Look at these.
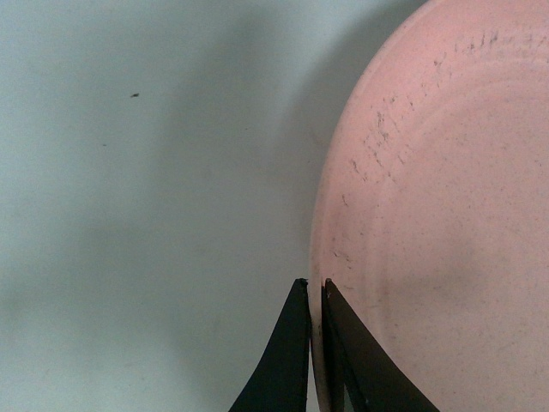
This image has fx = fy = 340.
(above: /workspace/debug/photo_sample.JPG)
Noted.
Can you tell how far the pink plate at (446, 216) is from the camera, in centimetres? The depth of the pink plate at (446, 216) is 12.9 cm.
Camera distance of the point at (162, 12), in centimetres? The point at (162, 12) sits 13.1 cm from the camera.
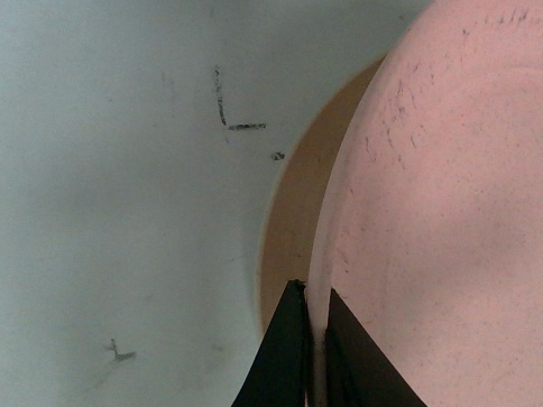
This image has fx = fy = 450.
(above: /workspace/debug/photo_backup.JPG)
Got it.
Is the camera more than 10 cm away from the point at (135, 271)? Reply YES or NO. YES
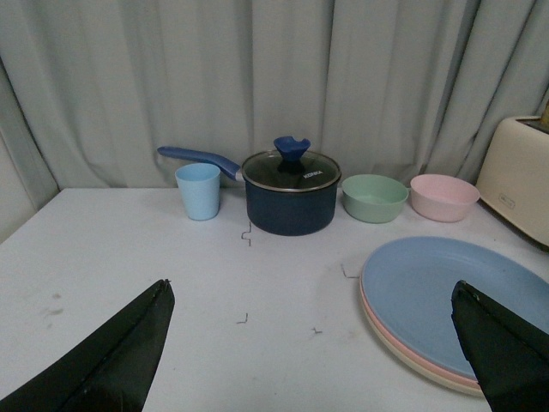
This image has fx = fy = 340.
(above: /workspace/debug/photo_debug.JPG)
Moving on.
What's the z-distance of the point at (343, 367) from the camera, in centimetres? Measured from the camera, the point at (343, 367) is 36.1 cm away.
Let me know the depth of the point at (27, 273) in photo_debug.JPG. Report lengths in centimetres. The image puts the point at (27, 273) in photo_debug.JPG at a depth of 49.3 cm.
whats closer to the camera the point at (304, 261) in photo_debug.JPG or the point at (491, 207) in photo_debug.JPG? Between the point at (304, 261) in photo_debug.JPG and the point at (491, 207) in photo_debug.JPG, the one closer to the camera is the point at (304, 261) in photo_debug.JPG.
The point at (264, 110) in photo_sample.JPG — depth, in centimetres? As far as I can tell, the point at (264, 110) in photo_sample.JPG is 13.3 cm from the camera.
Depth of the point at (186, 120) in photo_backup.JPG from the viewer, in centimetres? Relative to the camera, the point at (186, 120) in photo_backup.JPG sits at a depth of 19.4 cm.
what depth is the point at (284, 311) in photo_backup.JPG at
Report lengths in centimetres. The point at (284, 311) in photo_backup.JPG sits 8.7 cm from the camera.
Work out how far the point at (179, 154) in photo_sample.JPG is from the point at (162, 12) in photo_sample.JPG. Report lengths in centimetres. A straight line from the point at (179, 154) in photo_sample.JPG to the point at (162, 12) in photo_sample.JPG would be 5.6 cm long.
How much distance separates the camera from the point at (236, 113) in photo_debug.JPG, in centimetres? The point at (236, 113) in photo_debug.JPG lies at roughly 60.4 cm from the camera.
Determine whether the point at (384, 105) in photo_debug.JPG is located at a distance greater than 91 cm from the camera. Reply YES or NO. NO
